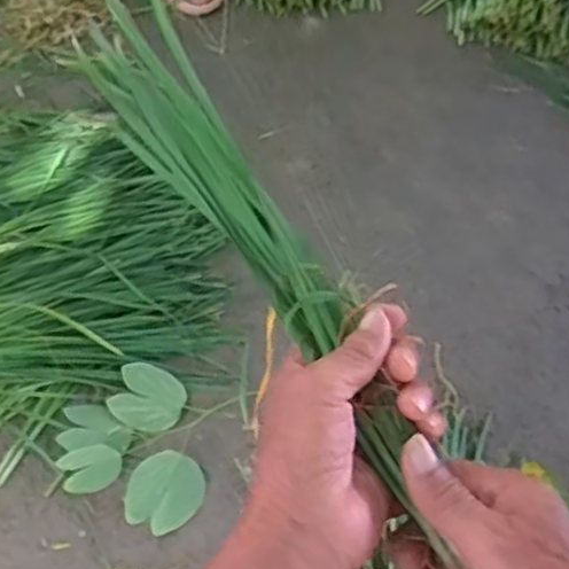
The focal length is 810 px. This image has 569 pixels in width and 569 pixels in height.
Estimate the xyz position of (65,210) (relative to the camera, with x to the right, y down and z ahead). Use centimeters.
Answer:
(-30.0, -10.1, 110.1)

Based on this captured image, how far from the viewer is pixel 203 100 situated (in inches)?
17.83

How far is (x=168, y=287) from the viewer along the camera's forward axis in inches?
42.77

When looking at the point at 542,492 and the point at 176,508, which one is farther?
the point at 176,508

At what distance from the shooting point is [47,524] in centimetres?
89.5

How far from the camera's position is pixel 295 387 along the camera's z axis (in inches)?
14.68

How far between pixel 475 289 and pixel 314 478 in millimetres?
847

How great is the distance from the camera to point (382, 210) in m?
1.223

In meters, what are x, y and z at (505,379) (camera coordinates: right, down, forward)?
(0.280, 0.121, 1.043)

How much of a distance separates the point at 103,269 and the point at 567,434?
24.50 inches

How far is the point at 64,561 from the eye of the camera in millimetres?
872

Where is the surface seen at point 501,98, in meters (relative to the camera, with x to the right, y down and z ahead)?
(0.363, -0.312, 1.389)

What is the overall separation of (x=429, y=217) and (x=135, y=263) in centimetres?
43.9

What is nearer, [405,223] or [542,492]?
[542,492]

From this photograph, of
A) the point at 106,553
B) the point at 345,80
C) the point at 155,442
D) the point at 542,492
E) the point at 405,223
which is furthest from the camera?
the point at 345,80

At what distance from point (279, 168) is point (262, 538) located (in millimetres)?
974

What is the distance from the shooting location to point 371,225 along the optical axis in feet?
4.026

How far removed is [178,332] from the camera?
1.046 meters

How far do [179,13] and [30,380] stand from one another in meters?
0.785

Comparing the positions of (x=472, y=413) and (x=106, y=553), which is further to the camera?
(x=472, y=413)

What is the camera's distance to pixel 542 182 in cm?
129.6

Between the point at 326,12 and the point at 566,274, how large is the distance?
2.218ft

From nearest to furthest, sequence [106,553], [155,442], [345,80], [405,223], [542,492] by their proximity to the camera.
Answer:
[542,492]
[106,553]
[155,442]
[405,223]
[345,80]
